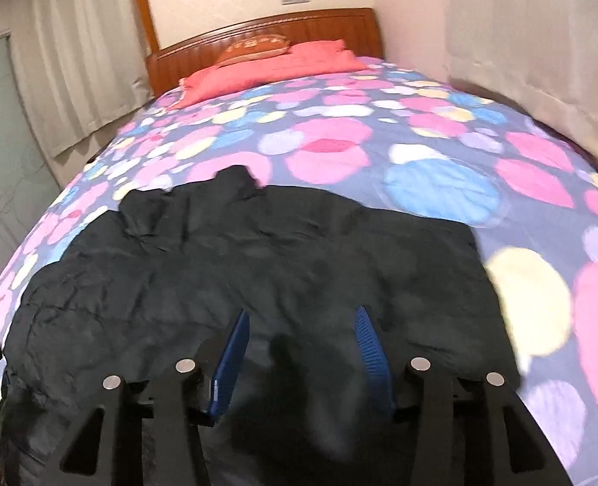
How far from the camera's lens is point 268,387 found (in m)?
0.140

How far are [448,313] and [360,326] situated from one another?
79 mm

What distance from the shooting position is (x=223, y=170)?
317 millimetres

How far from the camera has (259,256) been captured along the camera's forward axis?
22.1 centimetres

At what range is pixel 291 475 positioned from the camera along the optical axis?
3.86 inches

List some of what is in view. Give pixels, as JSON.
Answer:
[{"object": "wall", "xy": [411, 14]}]

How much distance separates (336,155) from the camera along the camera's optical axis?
1.194 feet

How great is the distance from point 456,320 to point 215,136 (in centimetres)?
57.7

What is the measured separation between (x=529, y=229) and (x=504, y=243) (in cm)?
4.8

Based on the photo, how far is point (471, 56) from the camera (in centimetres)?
49.1

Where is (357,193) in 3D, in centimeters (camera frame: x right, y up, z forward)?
(6.6, 5.6, 29.1)

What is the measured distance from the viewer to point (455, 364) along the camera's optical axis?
124mm

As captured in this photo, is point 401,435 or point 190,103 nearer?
point 401,435

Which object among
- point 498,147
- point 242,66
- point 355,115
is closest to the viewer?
point 498,147

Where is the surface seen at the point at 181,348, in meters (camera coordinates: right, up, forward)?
(-0.088, -0.078, 0.172)

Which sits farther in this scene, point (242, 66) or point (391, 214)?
point (242, 66)

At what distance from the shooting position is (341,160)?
352 millimetres

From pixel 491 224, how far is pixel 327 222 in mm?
172
